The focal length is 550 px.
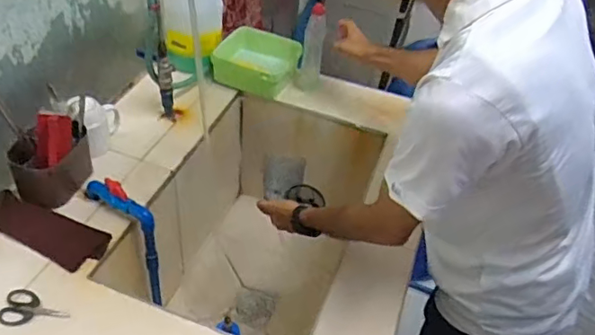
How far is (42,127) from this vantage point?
0.979m

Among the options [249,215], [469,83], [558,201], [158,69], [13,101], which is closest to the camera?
[469,83]

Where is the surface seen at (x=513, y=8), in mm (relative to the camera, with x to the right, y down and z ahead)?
(262, -193, 689)

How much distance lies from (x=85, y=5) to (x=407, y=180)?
2.688 ft

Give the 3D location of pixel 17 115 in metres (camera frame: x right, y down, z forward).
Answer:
(-0.528, -0.098, 1.004)

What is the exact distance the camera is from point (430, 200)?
723mm

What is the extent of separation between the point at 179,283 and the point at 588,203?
959 mm

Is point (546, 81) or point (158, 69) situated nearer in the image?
point (546, 81)

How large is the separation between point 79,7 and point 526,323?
3.454 ft

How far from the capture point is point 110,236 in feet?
3.300

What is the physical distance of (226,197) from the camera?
159.5cm

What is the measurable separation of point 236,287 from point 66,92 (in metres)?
0.643

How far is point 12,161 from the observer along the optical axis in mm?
993

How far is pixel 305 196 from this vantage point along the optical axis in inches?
43.24

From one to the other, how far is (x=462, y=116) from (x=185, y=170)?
71.5cm

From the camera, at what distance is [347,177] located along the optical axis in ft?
4.589

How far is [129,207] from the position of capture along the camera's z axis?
1.016 metres

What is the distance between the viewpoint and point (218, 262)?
1.413m

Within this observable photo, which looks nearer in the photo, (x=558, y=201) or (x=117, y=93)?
(x=558, y=201)

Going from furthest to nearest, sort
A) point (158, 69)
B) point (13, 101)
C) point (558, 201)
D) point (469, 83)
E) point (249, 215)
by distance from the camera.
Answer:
point (249, 215) > point (158, 69) > point (13, 101) > point (558, 201) > point (469, 83)

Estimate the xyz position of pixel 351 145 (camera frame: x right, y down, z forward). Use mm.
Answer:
(133, -53, 1360)

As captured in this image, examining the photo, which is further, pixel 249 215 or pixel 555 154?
pixel 249 215

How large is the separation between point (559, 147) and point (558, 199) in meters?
0.100
